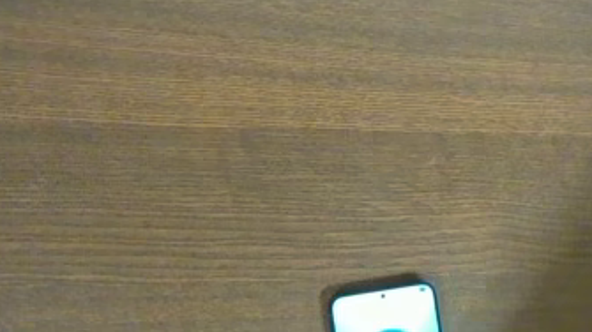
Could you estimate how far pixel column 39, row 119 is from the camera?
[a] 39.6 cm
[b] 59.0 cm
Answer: [a]
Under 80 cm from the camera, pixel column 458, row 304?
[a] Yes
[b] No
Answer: [a]
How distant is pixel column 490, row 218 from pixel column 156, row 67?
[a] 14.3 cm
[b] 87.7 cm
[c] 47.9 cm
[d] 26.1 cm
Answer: [d]
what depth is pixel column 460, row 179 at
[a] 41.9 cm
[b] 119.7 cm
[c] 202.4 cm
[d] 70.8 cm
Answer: [a]
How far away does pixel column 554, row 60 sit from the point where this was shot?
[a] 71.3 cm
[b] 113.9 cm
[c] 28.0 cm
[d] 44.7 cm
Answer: [d]
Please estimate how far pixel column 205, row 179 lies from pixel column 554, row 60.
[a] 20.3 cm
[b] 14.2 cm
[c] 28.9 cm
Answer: [c]
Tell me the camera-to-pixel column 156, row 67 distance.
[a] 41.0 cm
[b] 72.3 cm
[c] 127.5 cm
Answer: [a]
